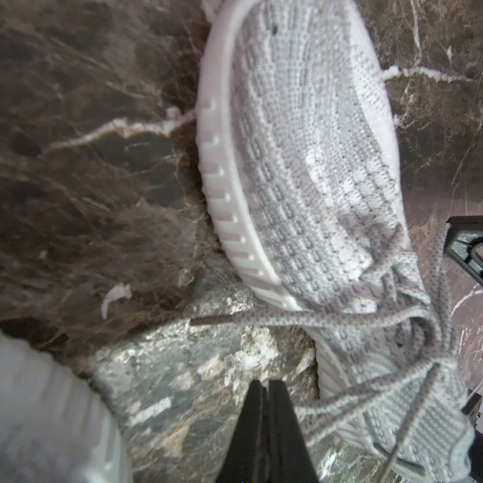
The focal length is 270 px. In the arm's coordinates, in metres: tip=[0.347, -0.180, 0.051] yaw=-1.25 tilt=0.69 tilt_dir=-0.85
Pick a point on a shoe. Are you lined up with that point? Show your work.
Shoe: at (298, 165)
Going straight down, the gripper lands at: (219, 344)
Gap right in the picture ≈ 0.015 m
Gap up in the picture ≈ 0.073 m
Picture right, in the arm's axes = (cos(yaw), sin(yaw)) = (cos(-1.25), sin(-1.25)) = (0.315, -0.949)
Picture up, in the arm's axes = (-sin(yaw), cos(yaw)) = (0.949, 0.315)
Move = gap right × picture right + gap up × picture up = 0.015 × (0.315, -0.949) + 0.073 × (0.949, 0.315) = (0.074, 0.009) m
Goal = tip + move = (0.347, -0.180) + (0.074, 0.009) = (0.421, -0.171) m
Length of the move = √(0.074² + 0.009²) = 0.075 m
Lined up (within 0.02 m)? 0.075 ≥ 0.02, so no
